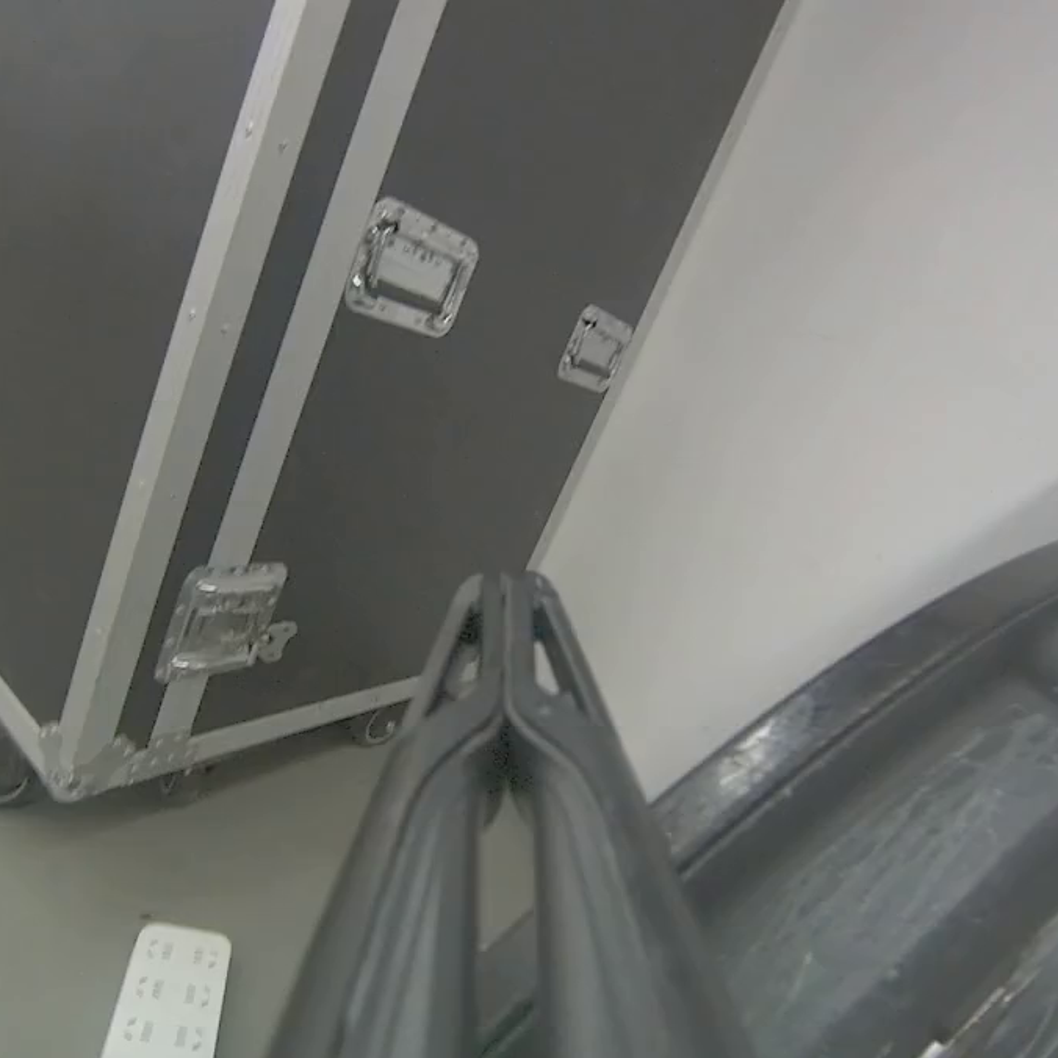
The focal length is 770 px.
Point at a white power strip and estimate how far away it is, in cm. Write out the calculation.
Location: (154, 1035)
Endpoints: (109, 1022), (218, 1039)
Size in pixels = √((218 − 109)² + (1039 − 1022)²) = 110 px
Actual size ≈ 10.4 cm
Depth = focal length × actual size / size in pixels = 770 × 10.4 / 110 = 72.8 cm
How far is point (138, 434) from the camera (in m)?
0.690
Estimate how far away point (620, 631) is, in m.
1.226
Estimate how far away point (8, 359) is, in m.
0.828
